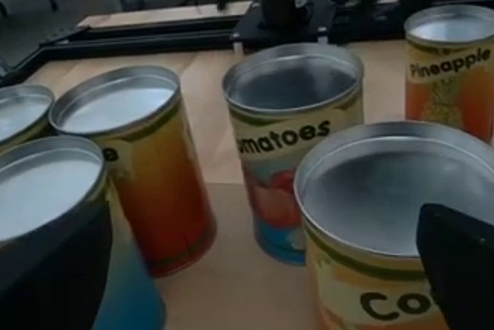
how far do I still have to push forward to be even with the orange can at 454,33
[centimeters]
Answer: 25.2
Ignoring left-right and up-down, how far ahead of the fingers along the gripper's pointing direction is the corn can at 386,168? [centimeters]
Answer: 6.0
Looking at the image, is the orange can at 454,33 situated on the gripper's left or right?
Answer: right
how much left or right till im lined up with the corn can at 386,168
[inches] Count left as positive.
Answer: -1.7
